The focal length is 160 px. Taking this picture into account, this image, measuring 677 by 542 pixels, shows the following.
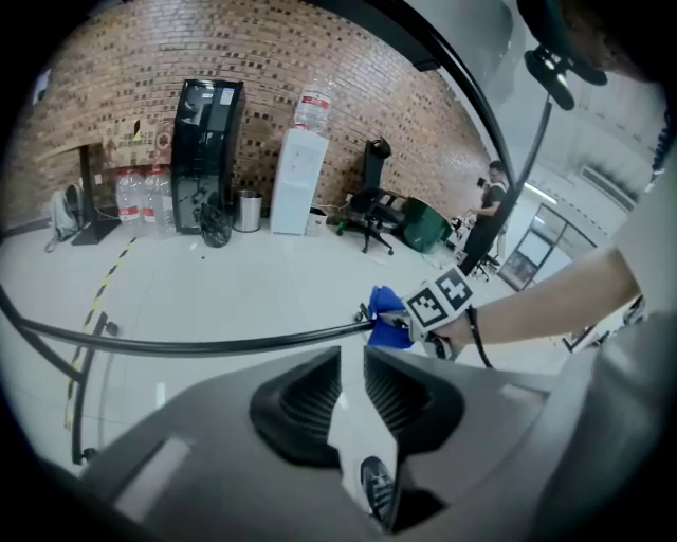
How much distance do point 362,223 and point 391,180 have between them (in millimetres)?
678

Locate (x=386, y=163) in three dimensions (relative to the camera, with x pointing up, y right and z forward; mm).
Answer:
(1257, 499, 1636)

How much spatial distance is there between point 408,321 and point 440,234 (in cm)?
219.2

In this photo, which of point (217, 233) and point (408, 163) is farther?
point (408, 163)

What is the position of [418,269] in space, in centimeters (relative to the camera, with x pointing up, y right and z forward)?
(1.8, 83.5, 170.4)

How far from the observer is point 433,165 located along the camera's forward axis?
6.290ft

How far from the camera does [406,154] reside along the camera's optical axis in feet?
5.392

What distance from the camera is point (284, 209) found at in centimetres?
115.3

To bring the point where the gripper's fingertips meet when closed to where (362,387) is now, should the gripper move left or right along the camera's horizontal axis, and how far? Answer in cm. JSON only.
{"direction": "right", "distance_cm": 6.4}

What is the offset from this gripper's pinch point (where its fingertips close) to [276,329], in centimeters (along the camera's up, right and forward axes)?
(-19.6, -29.3, 51.8)

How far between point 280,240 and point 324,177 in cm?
80.8

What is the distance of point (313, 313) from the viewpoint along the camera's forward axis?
0.770 meters

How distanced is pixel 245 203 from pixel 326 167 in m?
0.847

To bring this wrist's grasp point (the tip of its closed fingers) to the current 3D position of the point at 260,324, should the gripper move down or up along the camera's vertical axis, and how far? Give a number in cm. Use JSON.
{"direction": "down", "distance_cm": 17.4}

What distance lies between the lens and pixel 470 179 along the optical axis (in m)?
2.472

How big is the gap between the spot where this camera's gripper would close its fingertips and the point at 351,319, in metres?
0.745

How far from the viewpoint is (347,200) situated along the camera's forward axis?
1.754 meters

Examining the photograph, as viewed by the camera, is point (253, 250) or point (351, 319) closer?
point (351, 319)

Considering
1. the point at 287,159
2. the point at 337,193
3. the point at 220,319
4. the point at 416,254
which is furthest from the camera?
the point at 416,254

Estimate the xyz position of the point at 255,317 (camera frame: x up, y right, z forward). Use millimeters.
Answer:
(-202, -386, 634)

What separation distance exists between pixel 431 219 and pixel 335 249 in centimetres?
133.2

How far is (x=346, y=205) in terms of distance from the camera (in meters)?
1.792

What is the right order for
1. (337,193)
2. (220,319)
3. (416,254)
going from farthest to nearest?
(416,254) → (337,193) → (220,319)

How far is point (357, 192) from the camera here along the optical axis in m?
1.414

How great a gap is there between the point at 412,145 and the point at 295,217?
1694mm

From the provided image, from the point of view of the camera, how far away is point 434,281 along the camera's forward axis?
0.205 metres
